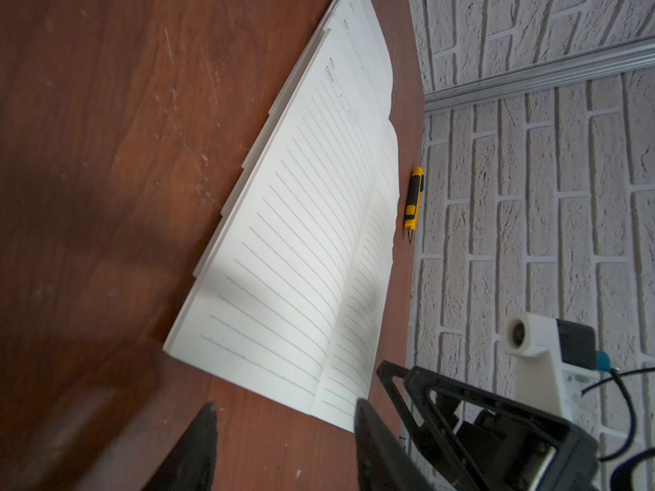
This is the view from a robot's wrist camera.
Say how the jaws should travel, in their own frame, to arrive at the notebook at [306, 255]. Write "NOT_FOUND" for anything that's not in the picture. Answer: The move is 1.0 cm right, 1.1 cm up and 8.6 cm forward.
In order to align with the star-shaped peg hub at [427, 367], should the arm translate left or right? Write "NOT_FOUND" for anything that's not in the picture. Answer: NOT_FOUND
